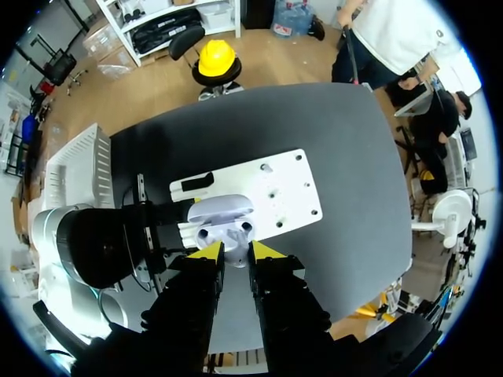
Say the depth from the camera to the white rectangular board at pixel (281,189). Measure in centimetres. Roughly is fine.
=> The depth is 33 centimetres.
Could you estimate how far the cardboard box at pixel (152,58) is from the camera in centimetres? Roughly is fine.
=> The cardboard box at pixel (152,58) sits about 123 centimetres away.
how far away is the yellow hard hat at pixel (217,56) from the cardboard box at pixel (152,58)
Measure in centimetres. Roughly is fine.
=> 118 centimetres
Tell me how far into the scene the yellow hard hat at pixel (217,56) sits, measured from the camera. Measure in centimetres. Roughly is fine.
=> It's roughly 73 centimetres from the lens.
